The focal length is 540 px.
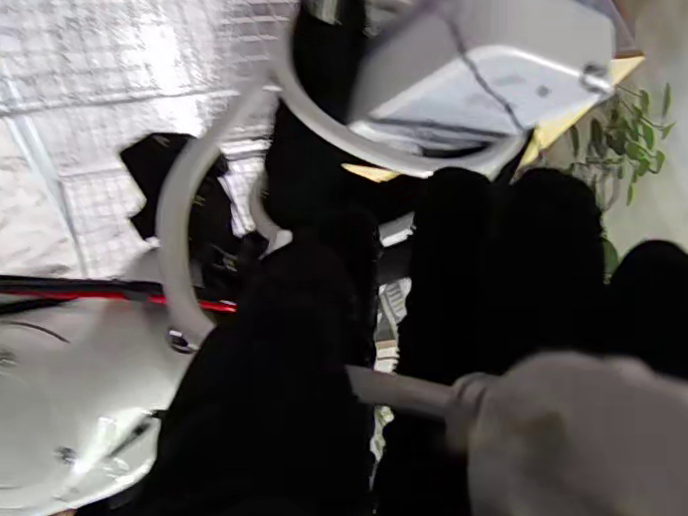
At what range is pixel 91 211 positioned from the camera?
72.4cm

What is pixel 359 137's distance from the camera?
0.178m

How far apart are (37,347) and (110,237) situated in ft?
1.974

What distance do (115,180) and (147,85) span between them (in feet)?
0.559

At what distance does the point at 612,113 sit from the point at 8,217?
0.807m

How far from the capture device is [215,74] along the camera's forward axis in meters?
0.554

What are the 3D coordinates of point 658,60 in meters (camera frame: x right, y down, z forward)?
(0.424, -0.268, 0.682)

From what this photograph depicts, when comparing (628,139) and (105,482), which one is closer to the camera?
(105,482)

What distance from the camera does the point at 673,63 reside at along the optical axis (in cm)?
66.1

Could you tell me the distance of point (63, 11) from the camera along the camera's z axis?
0.435 m

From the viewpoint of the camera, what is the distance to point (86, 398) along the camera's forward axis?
24.3cm

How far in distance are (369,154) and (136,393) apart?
150 mm

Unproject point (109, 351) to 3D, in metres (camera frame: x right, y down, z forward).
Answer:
(-0.096, 0.039, 0.244)

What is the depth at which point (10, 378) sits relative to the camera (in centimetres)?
24.2

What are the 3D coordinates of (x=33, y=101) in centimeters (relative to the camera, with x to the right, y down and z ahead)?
(-25.9, -13.2, 51.2)

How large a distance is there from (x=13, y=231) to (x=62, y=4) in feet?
1.213

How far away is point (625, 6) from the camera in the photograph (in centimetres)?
71.9

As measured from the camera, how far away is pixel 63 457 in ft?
0.796

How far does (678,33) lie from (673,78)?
0.180ft
